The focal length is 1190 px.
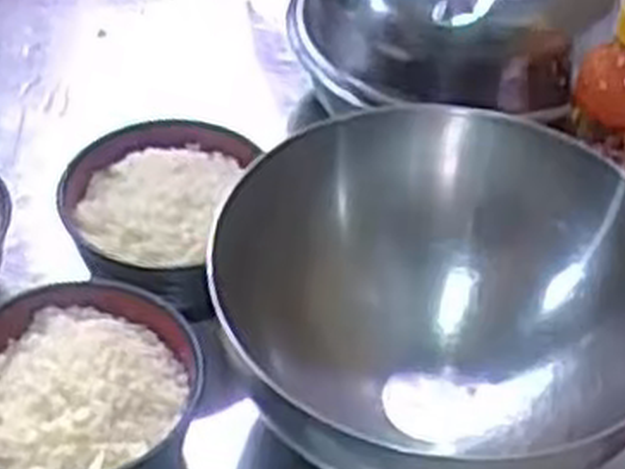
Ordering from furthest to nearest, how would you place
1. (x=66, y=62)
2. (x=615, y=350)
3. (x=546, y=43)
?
(x=66, y=62) > (x=546, y=43) > (x=615, y=350)

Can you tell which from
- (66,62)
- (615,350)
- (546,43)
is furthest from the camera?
(66,62)

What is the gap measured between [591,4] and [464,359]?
278 mm

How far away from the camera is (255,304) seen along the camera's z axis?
2.421 feet

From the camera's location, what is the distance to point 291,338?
2.453 ft

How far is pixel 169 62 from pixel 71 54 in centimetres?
8.3

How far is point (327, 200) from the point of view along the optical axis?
0.711m

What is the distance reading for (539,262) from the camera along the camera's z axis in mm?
752

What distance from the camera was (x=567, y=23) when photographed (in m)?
0.847

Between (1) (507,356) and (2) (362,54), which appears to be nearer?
(1) (507,356)

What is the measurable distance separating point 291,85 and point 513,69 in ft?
0.728

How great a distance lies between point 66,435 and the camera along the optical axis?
0.664m

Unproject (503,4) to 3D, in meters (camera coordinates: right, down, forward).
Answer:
(0.136, -0.164, 0.830)

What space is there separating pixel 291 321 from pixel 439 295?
0.095m

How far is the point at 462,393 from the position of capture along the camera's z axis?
73.1 centimetres

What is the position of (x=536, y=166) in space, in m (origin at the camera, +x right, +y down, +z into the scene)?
(0.145, -0.044, 0.758)

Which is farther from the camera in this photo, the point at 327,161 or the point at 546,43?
the point at 546,43

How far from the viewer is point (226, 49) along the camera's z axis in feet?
3.388

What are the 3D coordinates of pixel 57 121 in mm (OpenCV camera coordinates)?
(-207, -92, 971)

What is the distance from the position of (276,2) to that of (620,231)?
0.524 m

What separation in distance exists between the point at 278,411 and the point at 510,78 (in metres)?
0.335

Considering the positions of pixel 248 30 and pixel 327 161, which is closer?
pixel 327 161

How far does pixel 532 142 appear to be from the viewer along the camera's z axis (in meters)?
0.756
